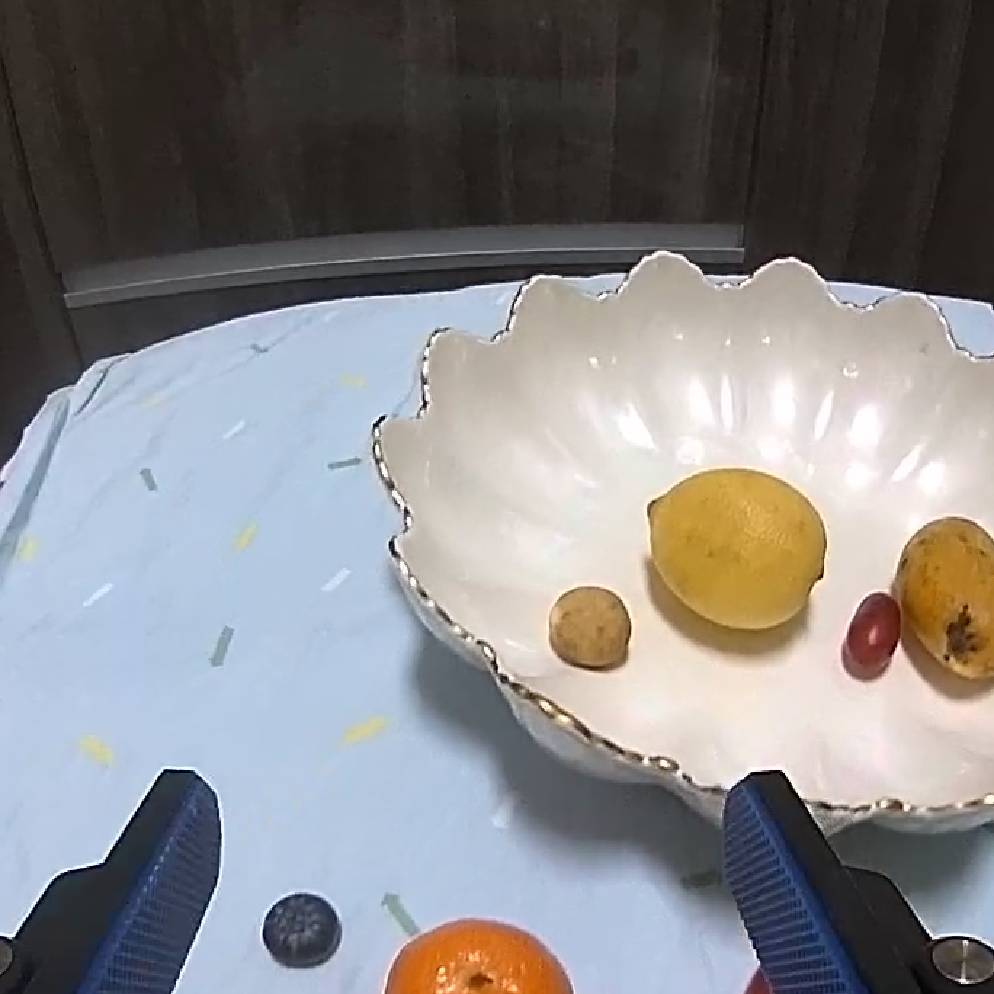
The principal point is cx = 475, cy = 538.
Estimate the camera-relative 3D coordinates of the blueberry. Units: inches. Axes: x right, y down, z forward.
(-1.8, 4.0, 8.9)

